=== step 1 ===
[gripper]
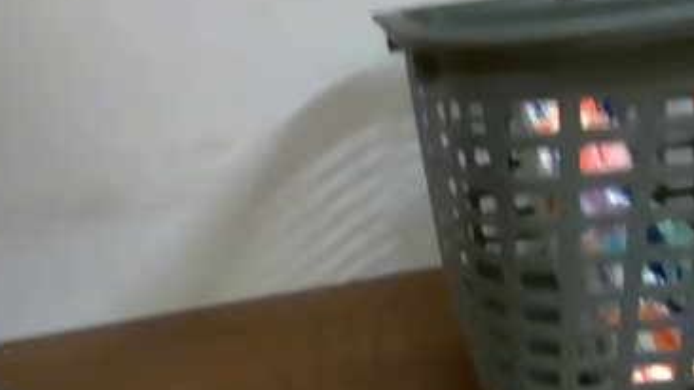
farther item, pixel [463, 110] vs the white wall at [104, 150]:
the white wall at [104, 150]
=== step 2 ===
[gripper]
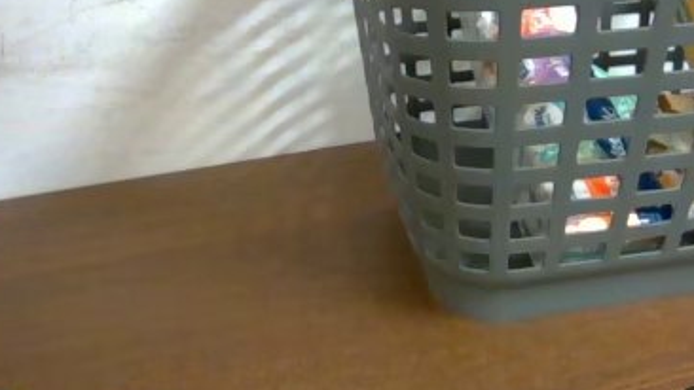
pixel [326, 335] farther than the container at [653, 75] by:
10 centimeters
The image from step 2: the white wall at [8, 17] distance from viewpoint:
53 centimeters
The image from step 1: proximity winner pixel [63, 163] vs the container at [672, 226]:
the container at [672, 226]
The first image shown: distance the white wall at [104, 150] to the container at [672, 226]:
49 centimeters
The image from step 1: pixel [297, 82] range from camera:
60 centimeters
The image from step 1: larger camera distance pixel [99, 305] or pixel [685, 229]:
pixel [99, 305]
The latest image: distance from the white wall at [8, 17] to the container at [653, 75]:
50 centimeters
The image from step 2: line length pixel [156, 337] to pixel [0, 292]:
15 centimeters
